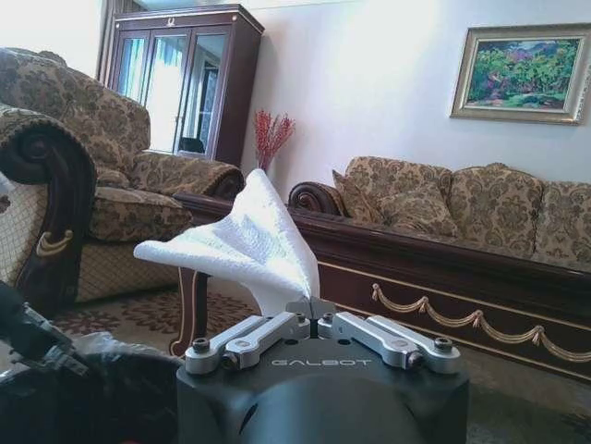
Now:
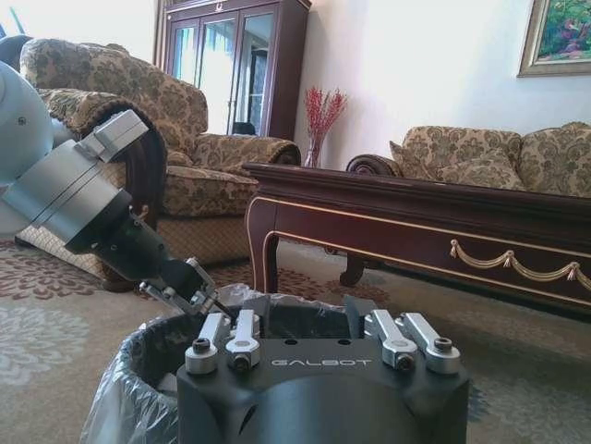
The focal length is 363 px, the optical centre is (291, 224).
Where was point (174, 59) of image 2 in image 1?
[121, 68]
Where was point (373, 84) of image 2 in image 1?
[321, 112]
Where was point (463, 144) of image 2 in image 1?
[400, 176]
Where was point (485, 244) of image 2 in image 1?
[403, 289]
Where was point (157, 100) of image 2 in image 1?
[94, 114]
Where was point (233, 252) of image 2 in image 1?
[168, 278]
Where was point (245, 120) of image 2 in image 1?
[194, 136]
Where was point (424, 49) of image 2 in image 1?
[369, 83]
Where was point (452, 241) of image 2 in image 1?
[374, 285]
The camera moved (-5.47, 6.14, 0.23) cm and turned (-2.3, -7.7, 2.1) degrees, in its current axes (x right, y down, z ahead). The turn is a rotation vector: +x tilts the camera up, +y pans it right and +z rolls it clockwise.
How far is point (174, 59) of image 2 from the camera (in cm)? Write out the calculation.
Match in image 1: (121, 68)
Lens distortion: small
Corrected for the turn = (121, 68) rotated by (2.3, 7.7, -2.1) degrees = (169, 64)
Shift in x = 169 − 174 = -5 px, too small to triangulate
Depth by eye ≈ 379.0 cm
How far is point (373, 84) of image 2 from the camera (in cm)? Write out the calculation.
Match in image 1: (321, 112)
Lens distortion: small
Corrected for the turn = (321, 112) rotated by (2.3, 7.7, -2.1) degrees = (367, 91)
Shift in y = 91 − 84 = 7 px, too small to triangulate
Depth by eye ≈ 306.4 cm
